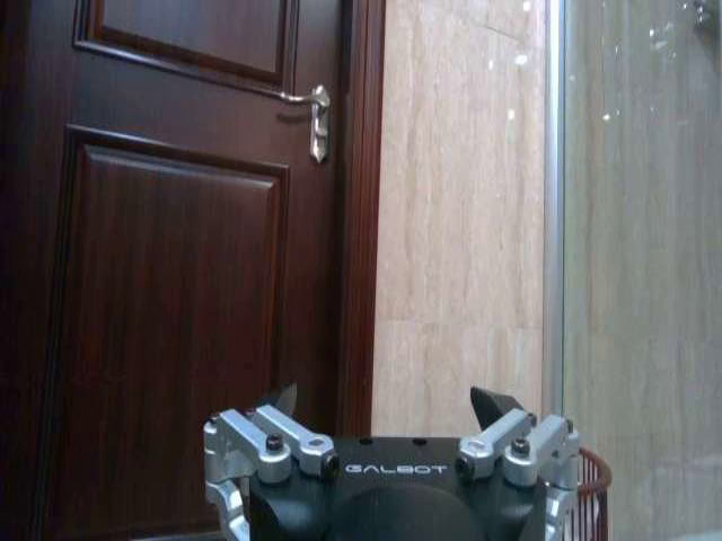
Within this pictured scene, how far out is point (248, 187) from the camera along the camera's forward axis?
0.824 meters

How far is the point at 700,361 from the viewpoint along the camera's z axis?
1175 millimetres

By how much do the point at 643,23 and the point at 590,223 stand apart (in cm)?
57.3

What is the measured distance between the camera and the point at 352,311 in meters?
0.778

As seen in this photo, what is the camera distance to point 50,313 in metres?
0.690

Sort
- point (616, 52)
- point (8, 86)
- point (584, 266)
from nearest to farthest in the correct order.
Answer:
point (8, 86) < point (584, 266) < point (616, 52)

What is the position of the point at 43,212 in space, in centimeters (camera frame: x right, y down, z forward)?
(-61.7, -9.5, 69.0)

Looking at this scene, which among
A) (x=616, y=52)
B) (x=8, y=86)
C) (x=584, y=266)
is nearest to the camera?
(x=8, y=86)

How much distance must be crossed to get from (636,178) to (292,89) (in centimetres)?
104.3

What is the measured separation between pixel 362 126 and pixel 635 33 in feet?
3.235

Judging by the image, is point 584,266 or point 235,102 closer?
point 235,102

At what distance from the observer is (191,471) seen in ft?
2.528

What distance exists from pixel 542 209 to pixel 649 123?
51.7cm

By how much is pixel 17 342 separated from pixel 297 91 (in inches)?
26.27

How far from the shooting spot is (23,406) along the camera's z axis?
673 millimetres

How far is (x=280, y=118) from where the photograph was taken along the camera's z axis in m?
0.854

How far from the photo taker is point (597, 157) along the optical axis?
1063mm

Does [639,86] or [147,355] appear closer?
[147,355]

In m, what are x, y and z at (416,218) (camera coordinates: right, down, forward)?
(0.114, -0.105, 0.855)

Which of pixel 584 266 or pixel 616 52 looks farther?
pixel 616 52

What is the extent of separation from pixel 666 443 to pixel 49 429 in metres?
1.569

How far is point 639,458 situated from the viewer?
1.056m

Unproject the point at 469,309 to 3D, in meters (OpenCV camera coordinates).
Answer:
(0.247, 0.056, 0.890)
